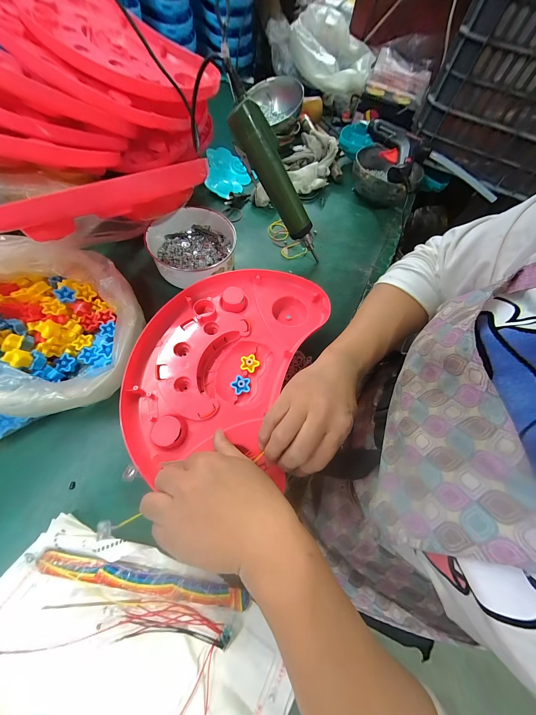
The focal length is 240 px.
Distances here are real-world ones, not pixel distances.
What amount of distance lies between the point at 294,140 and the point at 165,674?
2.951 ft

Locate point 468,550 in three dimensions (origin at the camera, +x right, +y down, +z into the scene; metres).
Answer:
(0.118, 0.113, 0.140)

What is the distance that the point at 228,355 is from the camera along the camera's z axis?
1.137 ft

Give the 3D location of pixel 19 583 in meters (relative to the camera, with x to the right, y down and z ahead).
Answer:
(-0.240, 0.218, 0.231)

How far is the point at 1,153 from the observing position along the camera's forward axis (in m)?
0.29

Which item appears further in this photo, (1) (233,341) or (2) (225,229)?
(2) (225,229)

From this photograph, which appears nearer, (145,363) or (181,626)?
(181,626)

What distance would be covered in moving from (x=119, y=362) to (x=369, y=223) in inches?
22.38

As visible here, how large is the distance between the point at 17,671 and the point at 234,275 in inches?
18.09

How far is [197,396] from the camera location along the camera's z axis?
0.30 meters

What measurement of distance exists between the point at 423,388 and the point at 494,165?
587 mm

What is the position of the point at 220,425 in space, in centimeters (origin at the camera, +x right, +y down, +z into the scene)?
(-5.8, 8.4, 29.4)

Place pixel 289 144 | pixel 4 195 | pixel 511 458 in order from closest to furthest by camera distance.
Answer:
pixel 511 458, pixel 4 195, pixel 289 144

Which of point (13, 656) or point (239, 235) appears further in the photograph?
point (239, 235)

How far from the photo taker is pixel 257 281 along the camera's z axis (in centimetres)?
38.8

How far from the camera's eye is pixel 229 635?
9.14 inches

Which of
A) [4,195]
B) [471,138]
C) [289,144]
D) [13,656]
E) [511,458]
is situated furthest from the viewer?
[289,144]

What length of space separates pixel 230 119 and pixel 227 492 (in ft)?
1.42

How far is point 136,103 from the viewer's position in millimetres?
369

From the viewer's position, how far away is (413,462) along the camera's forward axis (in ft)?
0.62

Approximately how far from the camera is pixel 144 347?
319 millimetres

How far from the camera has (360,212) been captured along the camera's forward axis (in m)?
0.54

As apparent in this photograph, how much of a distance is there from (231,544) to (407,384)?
0.644ft
